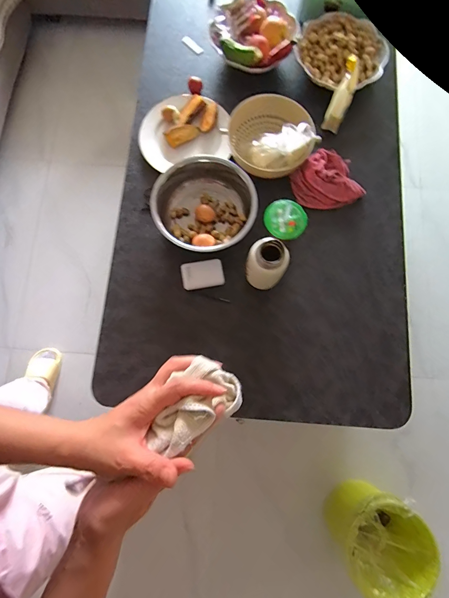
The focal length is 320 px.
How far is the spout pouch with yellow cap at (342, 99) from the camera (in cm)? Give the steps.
Opposite edges: (357, 58), (328, 131)
Actual size ≈ 19.6 cm
Size in pixels = √((357 - 328)² + (131 - 58)²) = 79 px
Distance from the camera = focal length · actual size / size in pixels = 320 · 19.6 / 79 = 79.4 cm
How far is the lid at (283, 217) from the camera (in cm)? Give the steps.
Opposite edges: (263, 219), (308, 219)
Actual size ≈ 10.2 cm
Size in pixels = 308 - 263 = 45 px
Distance from the camera = focal length · actual size / size in pixels = 320 · 10.2 / 45 = 72.5 cm
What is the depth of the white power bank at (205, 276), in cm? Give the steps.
Opposite edges: (181, 278), (223, 271)
Actual size ≈ 10.2 cm
Size in pixels = √((223 - 181)² + (278 - 271)²) = 43 px
Distance from the camera = focal length · actual size / size in pixels = 320 · 10.2 / 43 = 75.9 cm
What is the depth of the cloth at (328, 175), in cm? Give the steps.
Opposite edges: (317, 149), (350, 204)
Actual size ≈ 16.3 cm
Size in pixels = √((350 - 317)² + (204 - 149)²) = 64 px
Distance from the camera = focal length · actual size / size in pixels = 320 · 16.3 / 64 = 81.5 cm
